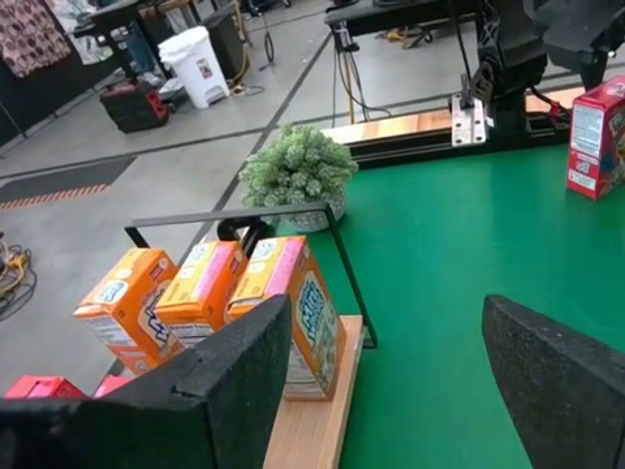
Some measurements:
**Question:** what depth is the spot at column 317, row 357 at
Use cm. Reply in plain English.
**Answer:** The distance from the camera to the spot at column 317, row 357 is 32.0 cm.

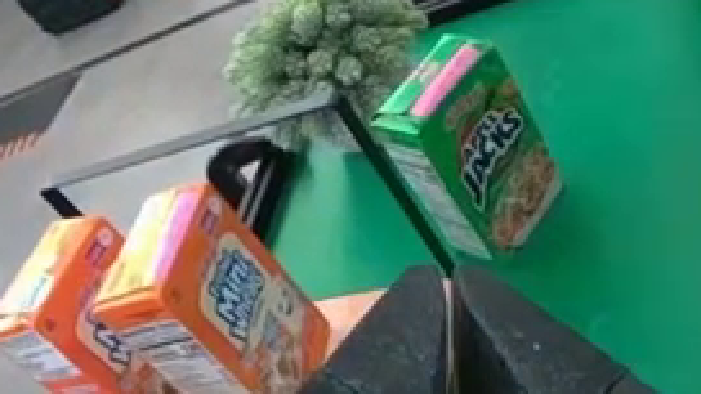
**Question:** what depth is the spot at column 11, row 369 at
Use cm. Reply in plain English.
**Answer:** The distance from the camera to the spot at column 11, row 369 is 232.6 cm.

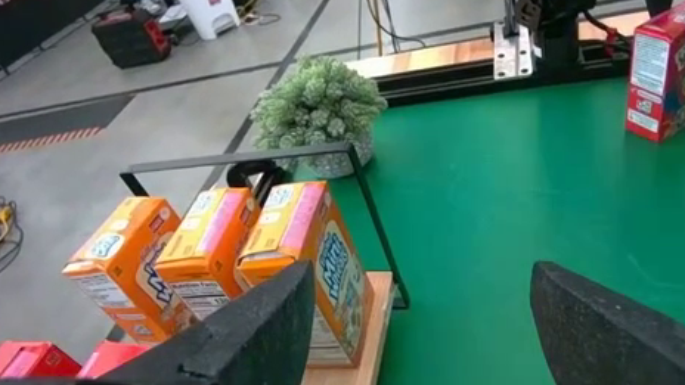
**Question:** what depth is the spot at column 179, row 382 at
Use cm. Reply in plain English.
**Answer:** The distance from the camera to the spot at column 179, row 382 is 5.8 cm.

